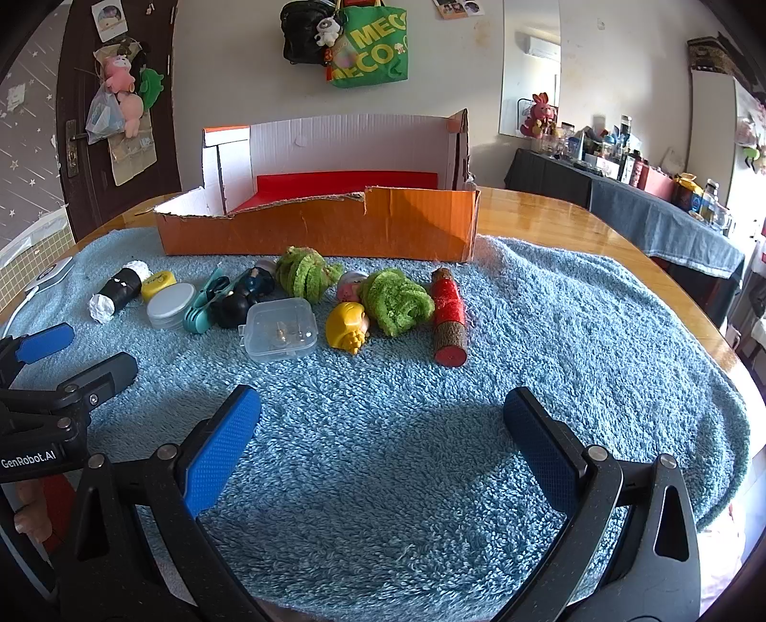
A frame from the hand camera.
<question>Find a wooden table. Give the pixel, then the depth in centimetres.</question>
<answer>(574, 224), 34 centimetres</answer>
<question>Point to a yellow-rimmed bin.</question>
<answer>No yellow-rimmed bin in this image</answer>
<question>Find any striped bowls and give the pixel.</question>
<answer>No striped bowls in this image</answer>
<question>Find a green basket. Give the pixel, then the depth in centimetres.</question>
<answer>No green basket in view</answer>
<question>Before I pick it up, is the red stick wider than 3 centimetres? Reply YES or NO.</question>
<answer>NO</answer>
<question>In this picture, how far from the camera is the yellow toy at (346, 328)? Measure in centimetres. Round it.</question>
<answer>About 13 centimetres</answer>
